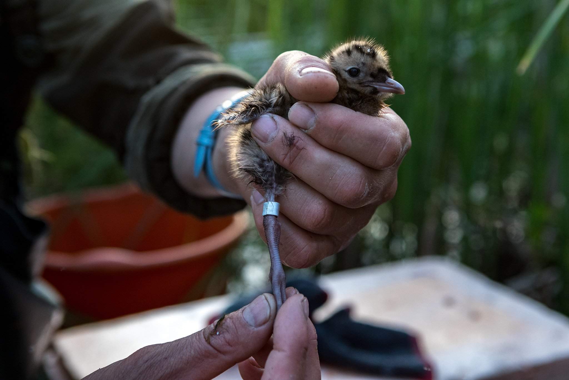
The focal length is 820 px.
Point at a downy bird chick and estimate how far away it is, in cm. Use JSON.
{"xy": [274, 98], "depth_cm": 47.7}
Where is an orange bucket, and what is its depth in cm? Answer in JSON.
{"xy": [130, 250], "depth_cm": 114.4}
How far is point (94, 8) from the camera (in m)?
0.732
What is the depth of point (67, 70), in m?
0.745
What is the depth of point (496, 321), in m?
0.806
